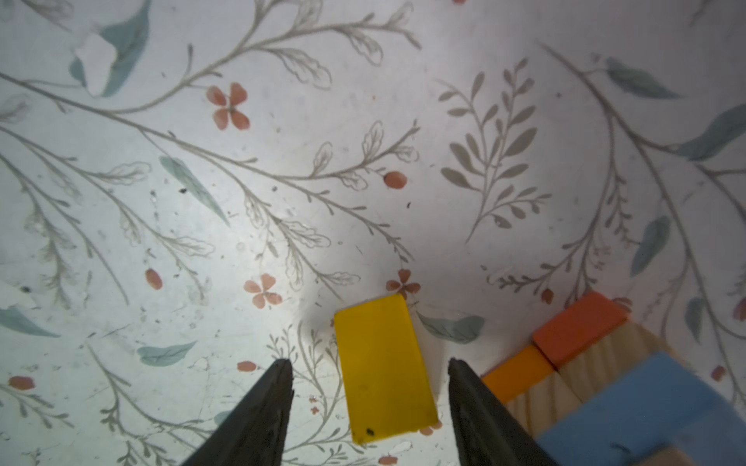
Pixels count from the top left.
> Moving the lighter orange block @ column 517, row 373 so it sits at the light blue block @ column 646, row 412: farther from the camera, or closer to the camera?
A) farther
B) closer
B
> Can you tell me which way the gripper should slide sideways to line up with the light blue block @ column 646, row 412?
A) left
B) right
B
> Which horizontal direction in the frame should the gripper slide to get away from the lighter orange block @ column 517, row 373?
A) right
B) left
B
